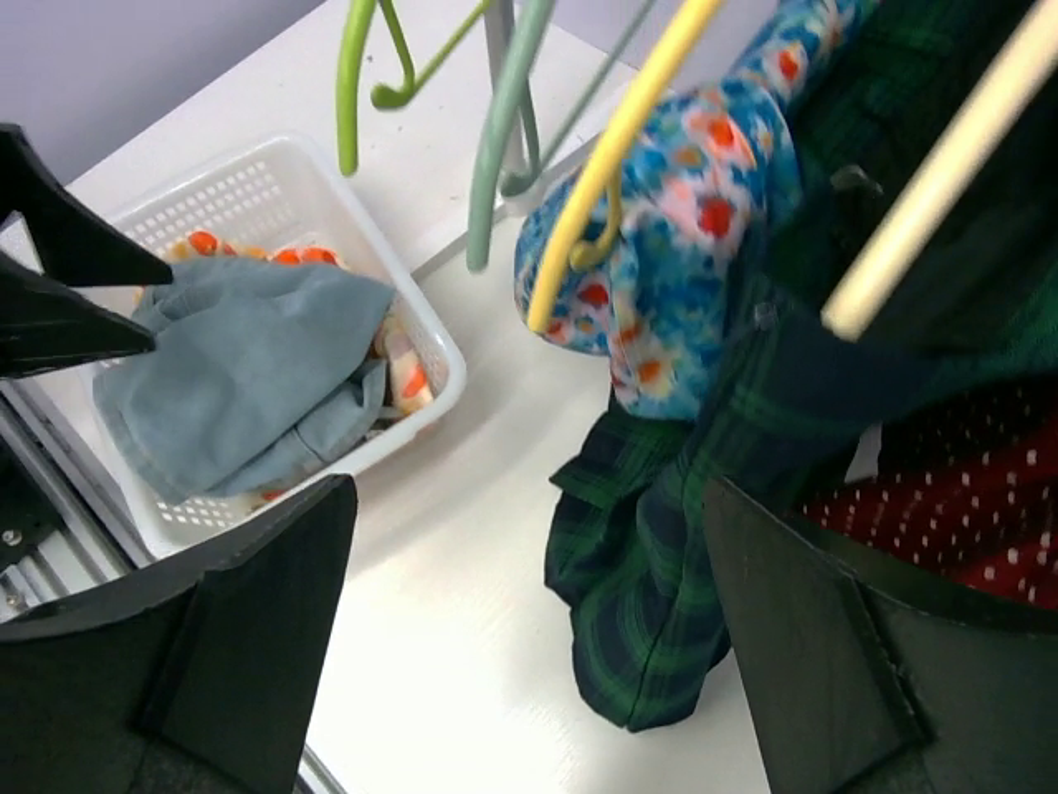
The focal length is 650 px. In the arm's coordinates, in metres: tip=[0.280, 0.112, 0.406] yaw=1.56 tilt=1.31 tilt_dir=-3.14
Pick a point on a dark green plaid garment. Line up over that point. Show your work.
Dark green plaid garment: at (795, 396)
Spot straight below the gripper: (567, 643)
Offset right in the image ≈ 0.076 m
Offset up in the image ≈ 0.036 m
Image right, in the arm's axes = (cos(yaw), sin(yaw)) = (cos(1.56), sin(1.56)) = (0.011, 1.000)
Image up, in the arm's axes = (-sin(yaw), cos(yaw)) = (-1.000, 0.011)
Move = offset right × image right + offset up × image up = 0.076 × (0.011, 1.000) + 0.036 × (-1.000, 0.011) = (-0.035, 0.076) m
Goal = tip + move = (0.280, 0.112) + (-0.035, 0.076) = (0.245, 0.188) m
Length of the move = √((-0.035)² + 0.076²) = 0.084 m
Lined up already (within 0.02 m)? 0.084 ≥ 0.02, so no
